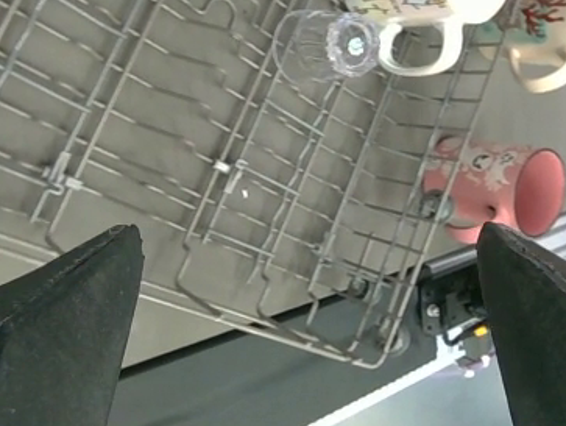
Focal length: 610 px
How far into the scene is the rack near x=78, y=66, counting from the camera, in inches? Its depth is about 16.5 inches.
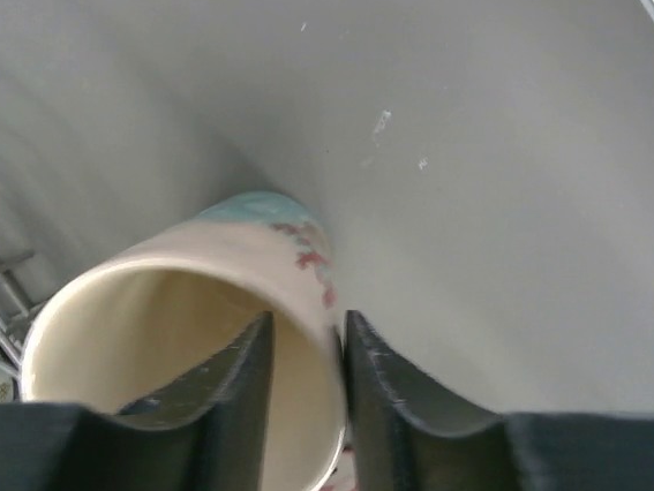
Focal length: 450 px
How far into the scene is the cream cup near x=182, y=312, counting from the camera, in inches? Its depth is about 7.7 inches.
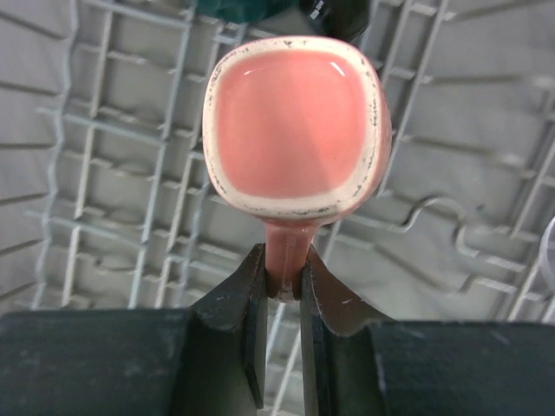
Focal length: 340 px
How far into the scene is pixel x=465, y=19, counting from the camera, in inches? Its depth is about 6.1 inches.
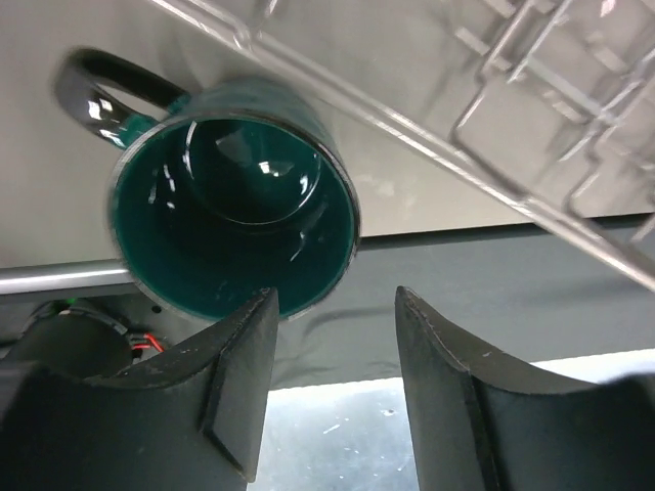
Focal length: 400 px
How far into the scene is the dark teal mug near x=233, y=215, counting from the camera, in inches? Its depth is about 8.6 inches.
